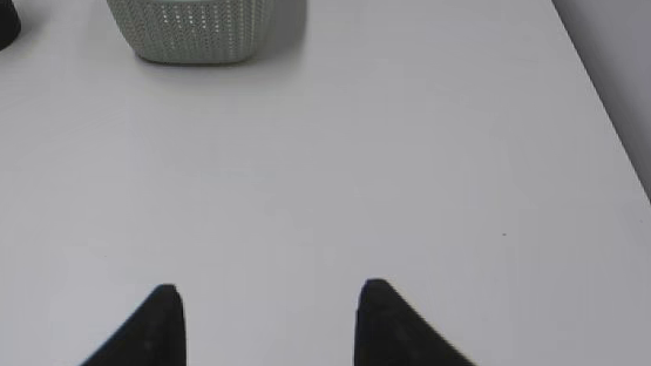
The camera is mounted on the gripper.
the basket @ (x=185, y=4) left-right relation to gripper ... left
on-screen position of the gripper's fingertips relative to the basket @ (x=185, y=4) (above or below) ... below
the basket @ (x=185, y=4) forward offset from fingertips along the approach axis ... 15.0 inches
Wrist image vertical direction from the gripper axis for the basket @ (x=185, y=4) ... up
